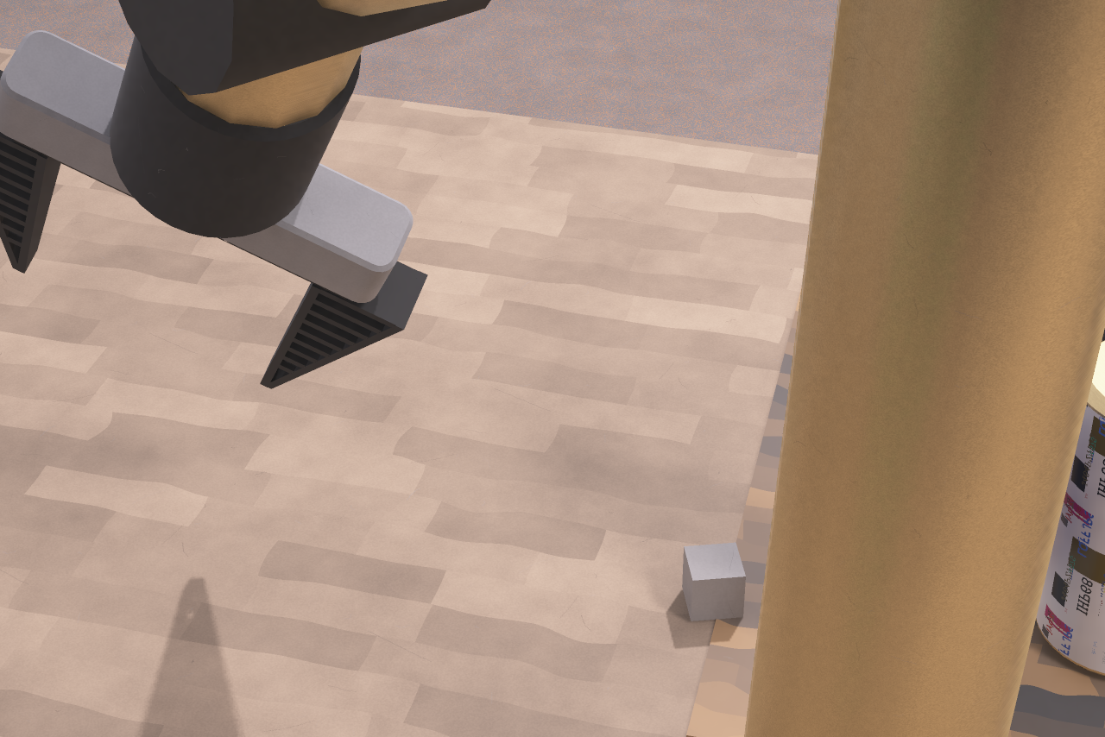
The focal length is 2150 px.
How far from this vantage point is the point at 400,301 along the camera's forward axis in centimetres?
77.5

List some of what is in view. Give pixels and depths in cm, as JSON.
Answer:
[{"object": "block", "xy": [713, 582], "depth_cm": 84.0}]

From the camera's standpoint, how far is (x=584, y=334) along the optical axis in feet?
3.344

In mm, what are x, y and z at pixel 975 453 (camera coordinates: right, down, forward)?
(87, 17, 440)

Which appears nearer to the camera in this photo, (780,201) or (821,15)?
(780,201)

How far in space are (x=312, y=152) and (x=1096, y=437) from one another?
29.9cm

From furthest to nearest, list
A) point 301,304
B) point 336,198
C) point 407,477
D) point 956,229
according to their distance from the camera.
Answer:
point 407,477 → point 301,304 → point 336,198 → point 956,229

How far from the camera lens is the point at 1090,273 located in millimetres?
421

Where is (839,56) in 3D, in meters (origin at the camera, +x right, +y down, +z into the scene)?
(0.055, -0.060, 0.413)

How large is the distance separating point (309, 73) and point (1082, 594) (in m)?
0.363

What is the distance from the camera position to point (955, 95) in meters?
0.391

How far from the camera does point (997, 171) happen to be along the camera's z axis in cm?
39.7

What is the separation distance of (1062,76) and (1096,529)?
0.429 meters

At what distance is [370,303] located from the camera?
2.531 feet

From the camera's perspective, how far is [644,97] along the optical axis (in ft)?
9.256

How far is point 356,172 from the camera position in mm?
1148

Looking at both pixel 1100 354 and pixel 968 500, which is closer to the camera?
pixel 968 500

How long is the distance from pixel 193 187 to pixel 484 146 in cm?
49.2
